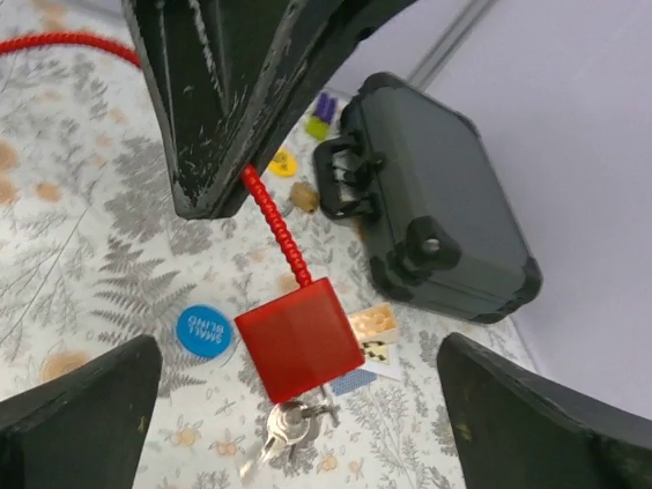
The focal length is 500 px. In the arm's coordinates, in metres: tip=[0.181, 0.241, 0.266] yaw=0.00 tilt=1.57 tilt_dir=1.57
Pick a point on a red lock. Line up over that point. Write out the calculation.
Red lock: at (297, 334)
Going straight down, the gripper lands at: (277, 365)
Gap right in the picture ~ 0.003 m
Gap up in the picture ~ 0.008 m
Picture right, in the arm's axes = (cos(yaw), sin(yaw)) = (cos(0.00), sin(0.00)) = (1.000, 0.000)
Picture up, in the arm's axes = (-sin(yaw), cos(yaw)) = (0.000, 1.000)
Move = gap right * picture right + gap up * picture up = 0.003 * (1.000, 0.000) + 0.008 * (0.000, 1.000) = (0.003, 0.008) m
Goal = tip + move = (0.181, 0.241) + (0.003, 0.008) = (0.184, 0.249) m
Distance to move = sqrt(0.003**2 + 0.008**2) = 0.009 m
Lined up before the move (within 0.02 m)? 0.009 < 0.02, so yes
